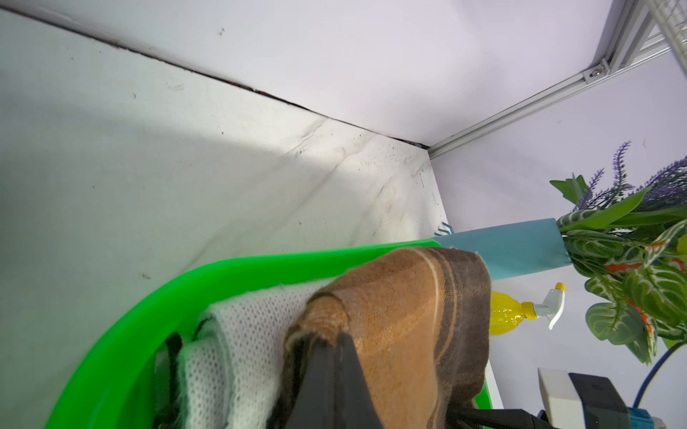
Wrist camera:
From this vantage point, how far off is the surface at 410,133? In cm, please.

~55.6 centimeters

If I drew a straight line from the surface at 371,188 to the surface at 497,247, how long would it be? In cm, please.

~23.5 centimeters

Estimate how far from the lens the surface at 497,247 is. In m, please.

~0.410 meters

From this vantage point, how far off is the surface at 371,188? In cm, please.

~41.2 centimeters

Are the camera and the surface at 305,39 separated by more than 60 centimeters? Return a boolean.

false

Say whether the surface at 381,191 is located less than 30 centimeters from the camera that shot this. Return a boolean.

false

